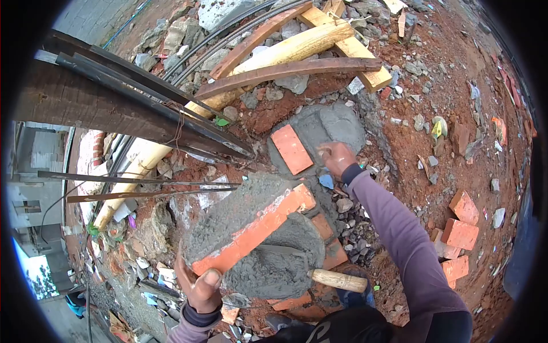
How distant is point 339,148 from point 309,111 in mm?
251

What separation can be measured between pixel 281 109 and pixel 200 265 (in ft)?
1.630

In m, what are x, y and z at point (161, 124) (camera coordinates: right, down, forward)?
(-0.132, -0.060, 0.165)

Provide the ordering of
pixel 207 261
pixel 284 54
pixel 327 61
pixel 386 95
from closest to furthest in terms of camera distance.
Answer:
pixel 207 261 → pixel 327 61 → pixel 284 54 → pixel 386 95

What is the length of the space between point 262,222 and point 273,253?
24.2 cm

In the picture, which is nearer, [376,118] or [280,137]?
[376,118]

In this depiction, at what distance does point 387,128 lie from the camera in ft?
1.473

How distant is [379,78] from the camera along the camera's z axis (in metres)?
0.289

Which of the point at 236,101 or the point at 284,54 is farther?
the point at 236,101

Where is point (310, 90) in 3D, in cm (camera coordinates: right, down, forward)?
(11.0, -27.2, 50.6)

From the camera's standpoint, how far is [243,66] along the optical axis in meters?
0.338

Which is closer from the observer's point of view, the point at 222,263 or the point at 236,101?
the point at 222,263

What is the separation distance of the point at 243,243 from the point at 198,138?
6.67 inches

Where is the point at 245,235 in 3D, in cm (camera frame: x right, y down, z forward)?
(-3.4, 6.6, 18.8)

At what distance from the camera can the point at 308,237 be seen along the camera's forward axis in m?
0.353

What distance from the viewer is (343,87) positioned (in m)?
0.516

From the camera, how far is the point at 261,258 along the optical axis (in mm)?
395

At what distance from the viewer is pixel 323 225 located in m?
0.491

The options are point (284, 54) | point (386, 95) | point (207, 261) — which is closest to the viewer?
point (207, 261)

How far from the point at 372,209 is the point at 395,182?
0.244m

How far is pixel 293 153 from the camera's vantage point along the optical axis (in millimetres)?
576

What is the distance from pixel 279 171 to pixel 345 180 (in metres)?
0.281

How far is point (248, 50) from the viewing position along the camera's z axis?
1.108ft
